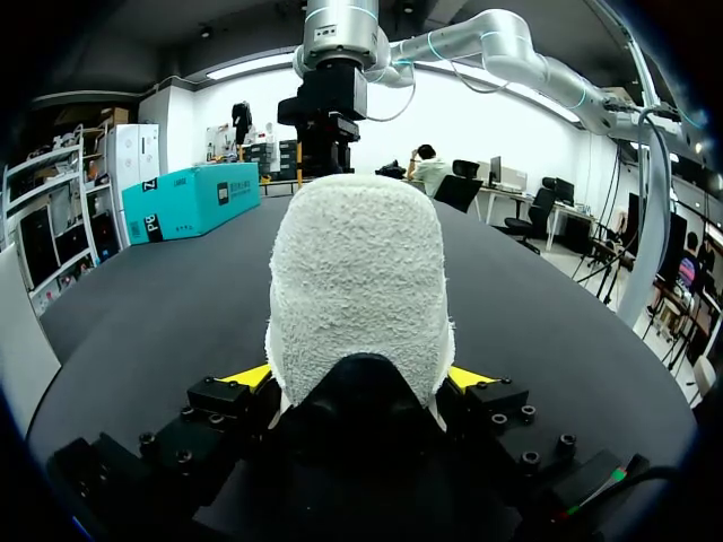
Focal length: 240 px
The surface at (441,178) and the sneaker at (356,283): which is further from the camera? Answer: the surface at (441,178)
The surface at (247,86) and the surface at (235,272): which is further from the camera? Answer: the surface at (247,86)
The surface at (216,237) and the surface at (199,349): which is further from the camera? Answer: the surface at (216,237)
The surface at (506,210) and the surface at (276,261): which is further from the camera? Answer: the surface at (506,210)
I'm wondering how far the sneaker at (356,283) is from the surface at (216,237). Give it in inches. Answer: roughly 18.4 inches
